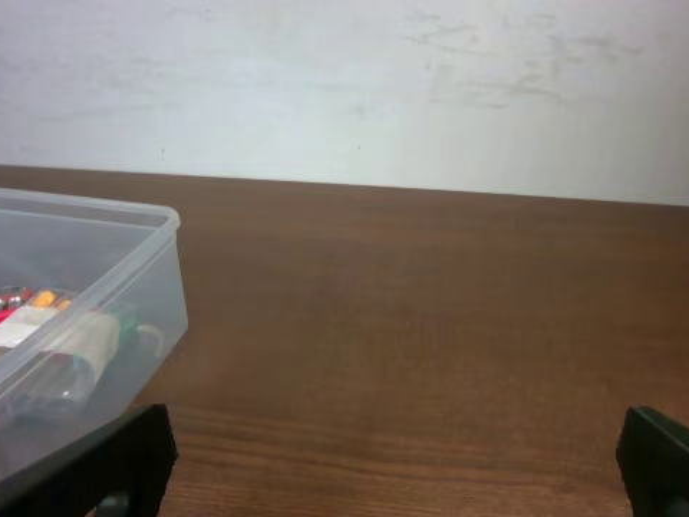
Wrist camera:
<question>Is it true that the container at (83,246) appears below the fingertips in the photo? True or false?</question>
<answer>false</answer>
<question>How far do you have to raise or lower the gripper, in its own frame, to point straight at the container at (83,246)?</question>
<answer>7.2 cm down</answer>
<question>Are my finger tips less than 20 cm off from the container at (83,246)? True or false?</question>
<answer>false</answer>
